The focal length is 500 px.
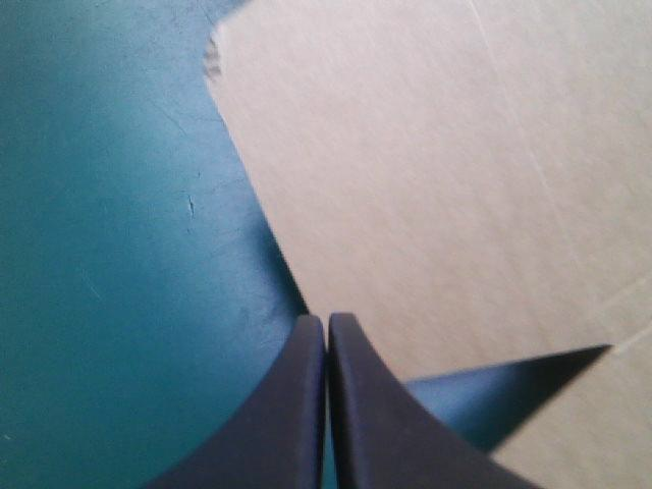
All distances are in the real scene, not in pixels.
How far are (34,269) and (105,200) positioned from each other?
0.137ft

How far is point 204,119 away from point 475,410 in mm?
183

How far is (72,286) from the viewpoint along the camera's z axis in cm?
22.1

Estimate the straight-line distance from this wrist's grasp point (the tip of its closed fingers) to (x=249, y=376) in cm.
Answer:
10.7

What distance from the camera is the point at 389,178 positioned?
18.8cm

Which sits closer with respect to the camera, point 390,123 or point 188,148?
point 390,123

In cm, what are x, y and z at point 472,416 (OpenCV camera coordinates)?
(6.4, 8.5, 21.8)

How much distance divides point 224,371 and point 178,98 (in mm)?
134

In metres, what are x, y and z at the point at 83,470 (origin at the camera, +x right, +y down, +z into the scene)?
(-0.094, 0.099, 0.201)

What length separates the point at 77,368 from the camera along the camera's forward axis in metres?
0.212

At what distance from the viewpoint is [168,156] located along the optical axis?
0.242m

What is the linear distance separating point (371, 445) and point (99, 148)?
0.709ft

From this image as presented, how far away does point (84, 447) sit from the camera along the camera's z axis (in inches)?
8.01

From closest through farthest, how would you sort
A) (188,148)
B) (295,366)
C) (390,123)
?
(295,366)
(390,123)
(188,148)

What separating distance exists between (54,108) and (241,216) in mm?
105

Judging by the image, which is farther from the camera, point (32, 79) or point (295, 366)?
point (32, 79)

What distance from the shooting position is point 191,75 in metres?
0.256

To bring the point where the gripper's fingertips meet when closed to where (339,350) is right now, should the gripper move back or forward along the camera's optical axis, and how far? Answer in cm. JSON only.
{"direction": "back", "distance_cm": 2.4}

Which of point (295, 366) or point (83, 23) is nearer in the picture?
point (295, 366)

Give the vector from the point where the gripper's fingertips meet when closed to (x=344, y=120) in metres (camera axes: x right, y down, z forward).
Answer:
(0.007, -0.068, 0.067)

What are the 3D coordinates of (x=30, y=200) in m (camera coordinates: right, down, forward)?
(-0.132, -0.009, 0.231)

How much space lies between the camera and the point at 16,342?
0.698ft

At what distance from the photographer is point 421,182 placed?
0.189 metres

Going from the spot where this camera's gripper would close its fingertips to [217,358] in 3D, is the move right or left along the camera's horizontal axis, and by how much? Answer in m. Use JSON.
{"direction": "left", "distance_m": 0.046}

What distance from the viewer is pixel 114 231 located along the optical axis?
230 mm

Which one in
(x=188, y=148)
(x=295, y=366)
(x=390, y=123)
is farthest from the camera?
(x=188, y=148)

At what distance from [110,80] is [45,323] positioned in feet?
0.390
